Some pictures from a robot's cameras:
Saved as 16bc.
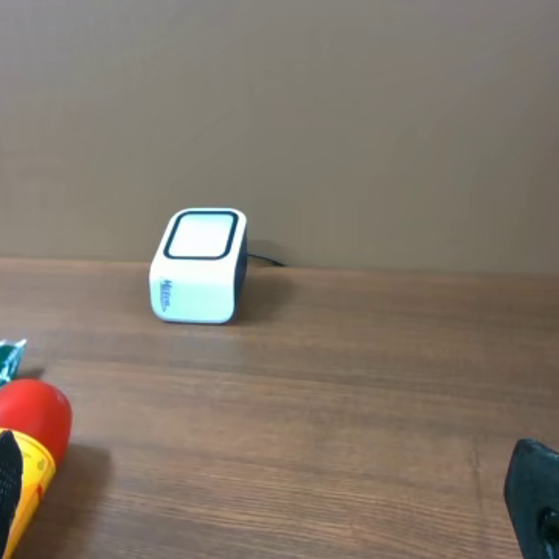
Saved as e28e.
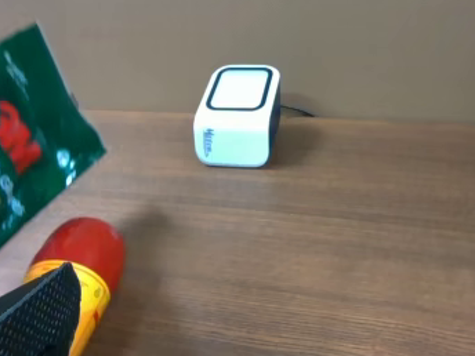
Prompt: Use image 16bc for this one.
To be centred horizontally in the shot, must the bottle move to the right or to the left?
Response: right

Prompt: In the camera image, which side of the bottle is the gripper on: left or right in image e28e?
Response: right

